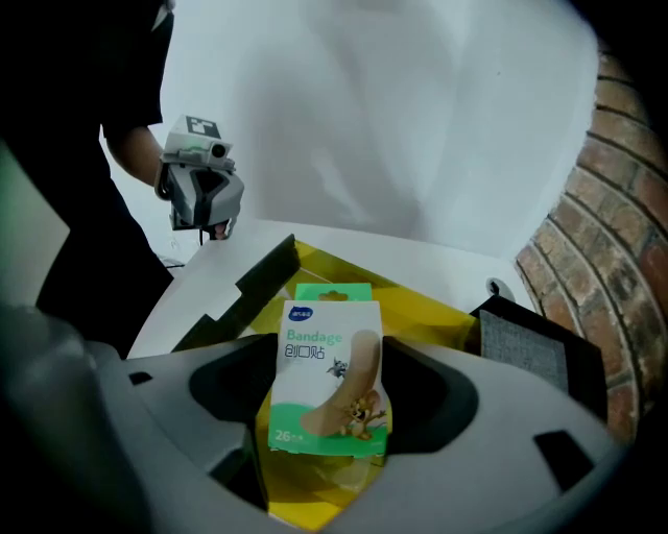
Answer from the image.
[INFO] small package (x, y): (330,374)
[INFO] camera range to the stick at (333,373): Not in the image
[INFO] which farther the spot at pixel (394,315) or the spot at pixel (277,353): The spot at pixel (394,315)
